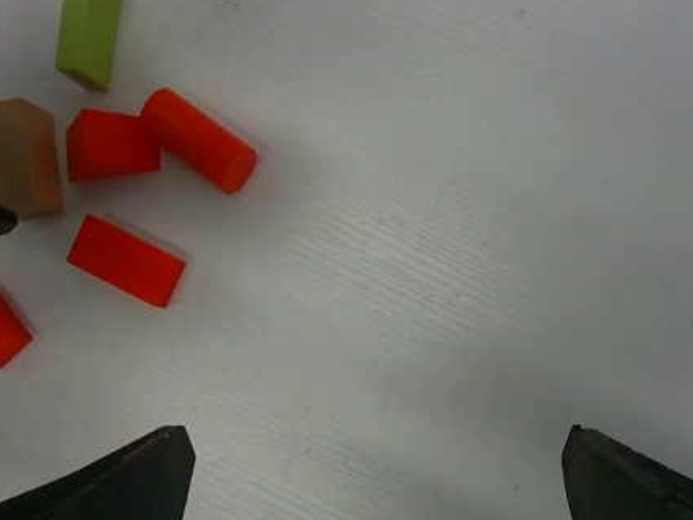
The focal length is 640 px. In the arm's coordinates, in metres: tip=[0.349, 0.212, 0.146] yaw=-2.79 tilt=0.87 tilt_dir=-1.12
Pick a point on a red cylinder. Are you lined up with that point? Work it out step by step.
Red cylinder: pixel (195, 138)
Spot straight below the gripper: (414, 399)
Error right in the picture ≈ -0.095 m
Error up in the picture ≈ 0.116 m
Picture right, in the arm's axes = (cos(yaw), sin(yaw)) = (cos(-2.79), sin(-2.79)) = (-0.939, -0.344)
Picture up, in the arm's axes = (-sin(yaw), cos(yaw)) = (0.344, -0.939)
Move = error right × picture right + error up × picture up = -0.095 × (-0.939, -0.344) + 0.116 × (0.344, -0.939) = (0.129, -0.076) m
New position = tip + move = (0.349, 0.212) + (0.129, -0.076) = (0.478, 0.136) m
Length of the move = √(0.129² + (-0.076)²) = 0.150 m
Lined up (within 0.02 m)? 0.150 ≥ 0.02, so no
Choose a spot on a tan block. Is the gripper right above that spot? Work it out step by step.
Tan block: pixel (15, 127)
Spot straight below the gripper: (414, 399)
Error right in the picture ≈ -0.181 m
Error up in the picture ≈ 0.125 m
Picture right, in the arm's axes = (cos(yaw), sin(yaw)) = (cos(-2.79), sin(-2.79)) = (-0.939, -0.344)
Picture up, in the arm's axes = (-sin(yaw), cos(yaw)) = (0.344, -0.939)
Move = error right × picture right + error up × picture up = -0.181 × (-0.939, -0.344) + 0.125 × (0.344, -0.939) = (0.213, -0.055) m
New position = tip + move = (0.349, 0.212) + (0.213, -0.055) = (0.562, 0.157) m
Length of the move = √(0.213² + (-0.055)²) = 0.220 m
Lined up (within 0.02 m)? 0.220 ≥ 0.02, so no
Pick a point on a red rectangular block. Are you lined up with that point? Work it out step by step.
Red rectangular block: pixel (109, 143)
Spot straight below the gripper: (414, 399)
Error right in the picture ≈ -0.140 m
Error up in the picture ≈ 0.118 m
Picture right, in the arm's axes = (cos(yaw), sin(yaw)) = (cos(-2.79), sin(-2.79)) = (-0.939, -0.344)
Picture up, in the arm's axes = (-sin(yaw), cos(yaw)) = (0.344, -0.939)
Move = error right × picture right + error up × picture up = -0.140 × (-0.939, -0.344) + 0.118 × (0.344, -0.939) = (0.172, -0.063) m
New position = tip + move = (0.349, 0.212) + (0.172, -0.063) = (0.521, 0.149) m
Length of the move = √(0.172² + (-0.063)²) = 0.183 m
Lined up (within 0.02 m)? 0.183 ≥ 0.02, so no
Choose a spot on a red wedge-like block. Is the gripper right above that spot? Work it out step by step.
Red wedge-like block: pixel (109, 252)
Spot straight below the gripper: (414, 399)
Error right in the picture ≈ -0.141 m
Error up in the picture ≈ 0.068 m
Picture right, in the arm's axes = (cos(yaw), sin(yaw)) = (cos(-2.79), sin(-2.79)) = (-0.939, -0.344)
Picture up, in the arm's axes = (-sin(yaw), cos(yaw)) = (0.344, -0.939)
Move = error right × picture right + error up × picture up = -0.141 × (-0.939, -0.344) + 0.068 × (0.344, -0.939) = (0.156, -0.015) m
New position = tip + move = (0.349, 0.212) + (0.156, -0.015) = (0.505, 0.197) m
Length of the move = √(0.156² + (-0.015)²) = 0.157 m
Lined up (within 0.02 m)? 0.157 ≥ 0.02, so no
